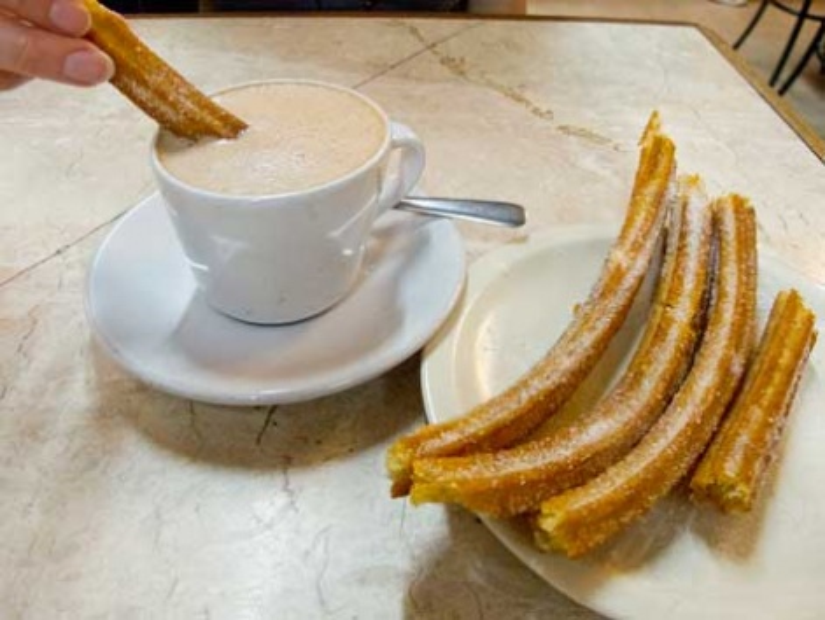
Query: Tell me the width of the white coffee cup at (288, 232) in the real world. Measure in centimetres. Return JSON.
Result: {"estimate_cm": 9.4}
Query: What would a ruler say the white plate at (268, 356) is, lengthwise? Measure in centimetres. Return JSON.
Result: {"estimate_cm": 14.3}
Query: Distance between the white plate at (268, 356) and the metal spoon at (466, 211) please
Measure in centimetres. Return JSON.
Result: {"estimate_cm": 12.2}
